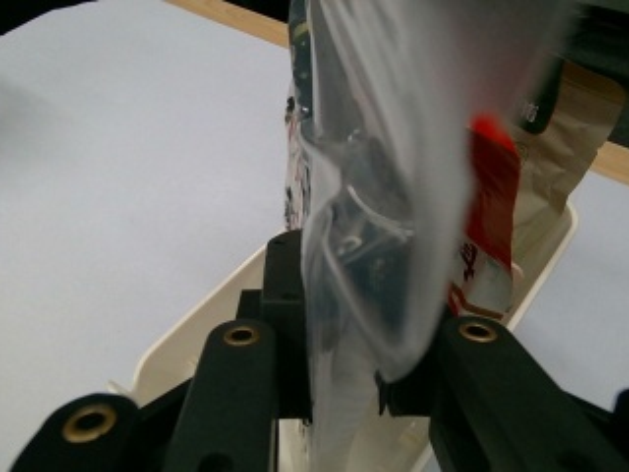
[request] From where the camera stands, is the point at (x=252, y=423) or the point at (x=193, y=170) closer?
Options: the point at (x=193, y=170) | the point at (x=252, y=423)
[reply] the point at (x=252, y=423)
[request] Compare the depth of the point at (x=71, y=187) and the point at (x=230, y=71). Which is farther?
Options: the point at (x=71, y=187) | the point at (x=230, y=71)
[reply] the point at (x=230, y=71)
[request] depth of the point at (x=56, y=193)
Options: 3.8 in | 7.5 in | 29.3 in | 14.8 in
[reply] 14.8 in
